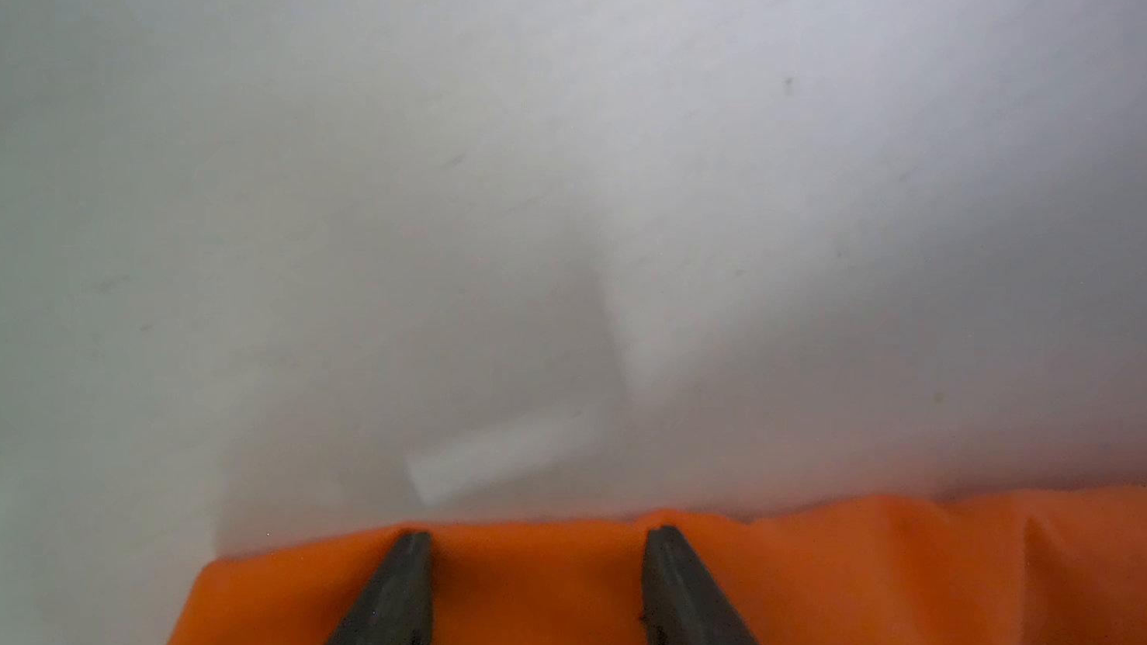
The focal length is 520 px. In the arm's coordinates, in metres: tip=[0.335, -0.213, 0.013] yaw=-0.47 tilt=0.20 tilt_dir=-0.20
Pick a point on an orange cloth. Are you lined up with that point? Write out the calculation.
Orange cloth: at (534, 610)
Spot straight below the gripper: (545, 551)
Offset right in the picture ≈ -0.004 m
Offset up in the picture ≈ -0.004 m
Picture right, in the arm's axes = (cos(yaw), sin(yaw)) = (cos(-0.47), sin(-0.47)) = (0.892, -0.453)
Picture up, in the arm's axes = (-sin(yaw), cos(yaw)) = (0.453, 0.892)
Move = offset right × picture right + offset up × picture up = -0.004 × (0.892, -0.453) + (-0.004) × (0.453, 0.892) = (-0.005, -0.002) m
Goal = tip + move = (0.335, -0.213) + (-0.005, -0.002) = (0.330, -0.215) m
Length of the move = √((-0.005)² + (-0.002)²) = 0.005 m
Lined up (within 0.02 m)? 0.005 < 0.02, so yes
